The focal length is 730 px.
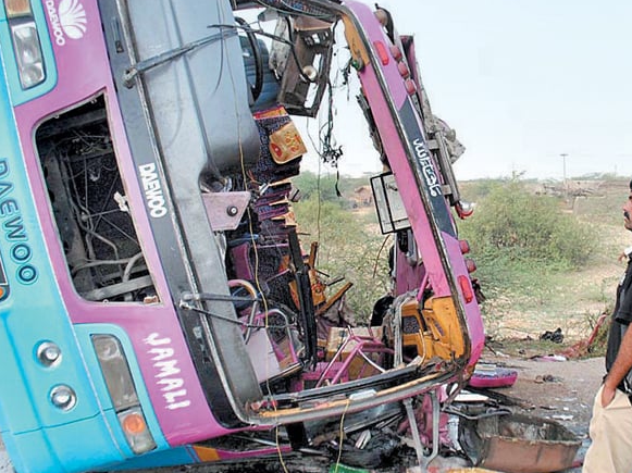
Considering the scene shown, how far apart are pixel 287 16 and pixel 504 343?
17.9ft

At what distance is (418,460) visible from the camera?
3.90m

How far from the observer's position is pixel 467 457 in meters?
4.08

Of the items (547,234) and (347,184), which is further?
(347,184)

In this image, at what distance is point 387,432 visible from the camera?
14.0 feet

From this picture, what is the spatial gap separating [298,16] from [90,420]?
2371 mm

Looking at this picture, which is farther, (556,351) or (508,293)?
(508,293)

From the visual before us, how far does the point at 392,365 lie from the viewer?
4786 millimetres

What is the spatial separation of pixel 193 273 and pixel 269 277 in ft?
4.78

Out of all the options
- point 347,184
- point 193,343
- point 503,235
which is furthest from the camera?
point 347,184

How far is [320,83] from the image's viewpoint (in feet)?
14.8

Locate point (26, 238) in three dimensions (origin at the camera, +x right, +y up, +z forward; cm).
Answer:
(-123, -1, 315)

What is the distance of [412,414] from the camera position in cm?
374

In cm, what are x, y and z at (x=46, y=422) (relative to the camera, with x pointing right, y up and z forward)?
(-118, -81, 319)

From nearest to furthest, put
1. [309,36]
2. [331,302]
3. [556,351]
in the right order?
[309,36]
[331,302]
[556,351]

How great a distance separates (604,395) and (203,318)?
1.68m

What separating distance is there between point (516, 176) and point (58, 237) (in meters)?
15.4

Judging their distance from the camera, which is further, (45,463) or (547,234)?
(547,234)

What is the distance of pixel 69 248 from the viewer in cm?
357

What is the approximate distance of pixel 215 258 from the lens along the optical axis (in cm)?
329

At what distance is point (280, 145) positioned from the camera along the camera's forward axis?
4.74 metres

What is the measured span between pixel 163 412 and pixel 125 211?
1047mm

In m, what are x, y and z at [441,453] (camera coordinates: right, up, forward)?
(0.72, -1.25, 4.17)
